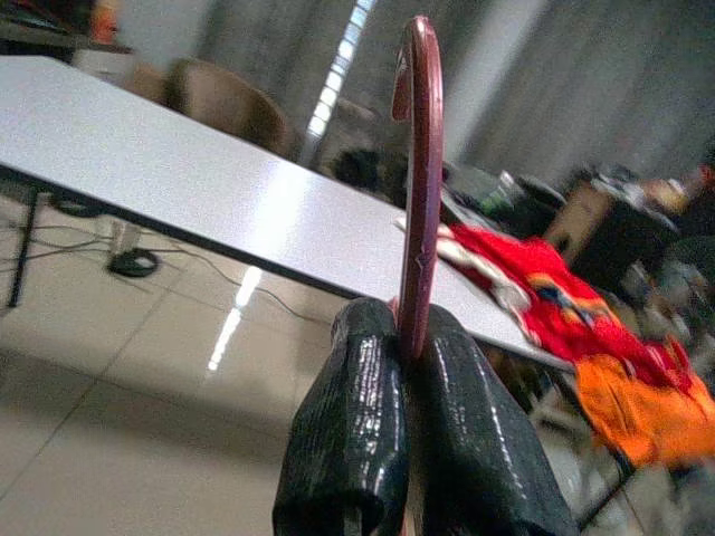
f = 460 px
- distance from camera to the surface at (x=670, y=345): 0.948 meters
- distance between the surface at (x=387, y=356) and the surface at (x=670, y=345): 1.105 meters
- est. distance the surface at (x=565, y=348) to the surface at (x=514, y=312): 0.126 meters
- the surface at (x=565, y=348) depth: 0.881 meters
